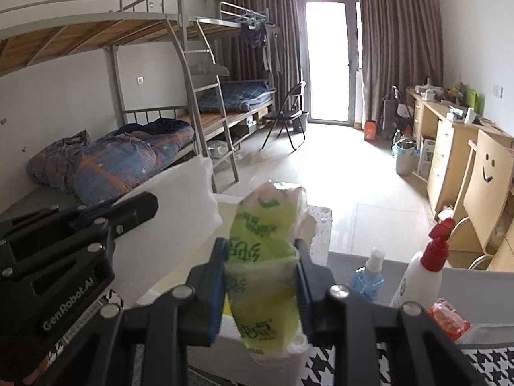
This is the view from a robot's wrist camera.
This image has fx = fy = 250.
6 centimetres of clearance, enough for the green tissue pack?
Yep

The small blue spray bottle — depth? Answer in a sentence.
Its depth is about 25.9 centimetres.

How far away from the viewer does the green tissue pack sit? Tell me briefly.
About 9.7 centimetres.

